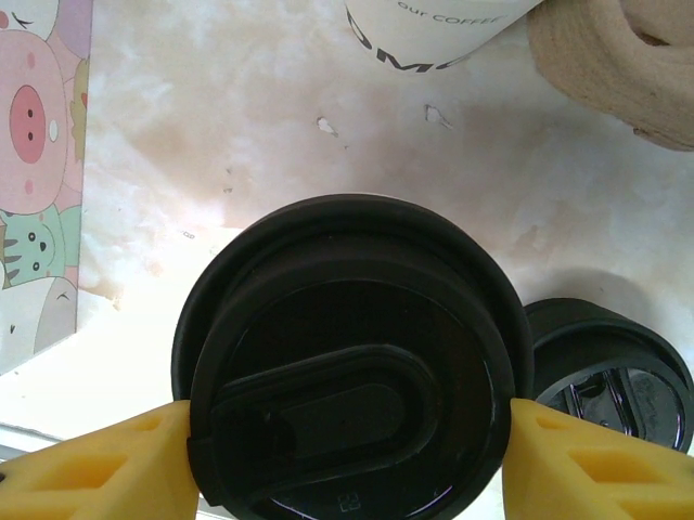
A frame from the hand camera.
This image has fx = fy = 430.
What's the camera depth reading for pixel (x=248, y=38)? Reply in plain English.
I'd say 19.5 cm.
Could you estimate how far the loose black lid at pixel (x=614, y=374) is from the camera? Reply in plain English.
17.4 cm, roughly.
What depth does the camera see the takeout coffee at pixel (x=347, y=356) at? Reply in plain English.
The depth is 8.7 cm.
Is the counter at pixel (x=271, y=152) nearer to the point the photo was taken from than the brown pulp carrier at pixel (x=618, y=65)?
no
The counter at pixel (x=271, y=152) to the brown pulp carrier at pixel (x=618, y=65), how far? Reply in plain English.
Straight line: 14.0 cm.
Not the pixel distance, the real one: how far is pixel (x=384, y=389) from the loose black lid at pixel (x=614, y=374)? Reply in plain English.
I'd say 13.6 cm.
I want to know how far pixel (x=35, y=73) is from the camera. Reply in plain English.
Roughly 16.5 cm.
